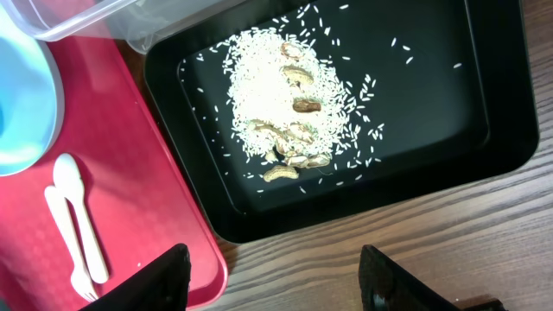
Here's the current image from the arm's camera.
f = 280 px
How much more must the gripper move forward for its fingers to be level with the light blue bowl seen at column 31, row 91?
A. 38.4 cm B. 20.4 cm C. 136.5 cm D. 72.4 cm

B. 20.4 cm

Would you say the light blue bowl seen at column 31, row 91 is left or right of the gripper?
A. right B. left

B. left

which direction should the robot hand go, and how much, to face the white plastic fork seen at column 81, row 282 straight on
A. right 23.2 cm, down 20.6 cm B. right 23.2 cm, up 20.6 cm C. left 23.2 cm, down 20.6 cm D. left 23.2 cm, up 20.6 cm

C. left 23.2 cm, down 20.6 cm

How should I move, left or right, to get my gripper in line with the red tray seen at column 147, row 217?
A. right B. left

B. left

The black tray seen at column 455, row 112 is on the left or the right of the end effector?
A. right B. left

A. right

How far does the hand have to reach forward to get level with the white plastic fork seen at column 81, row 282?
A. 78.2 cm B. 46.6 cm C. 16.6 cm D. 27.8 cm

C. 16.6 cm

Determine the axial distance between the fingertips and the black tray seen at column 455, row 112.
A. 8.6 cm B. 2.4 cm C. 4.5 cm D. 16.2 cm

D. 16.2 cm

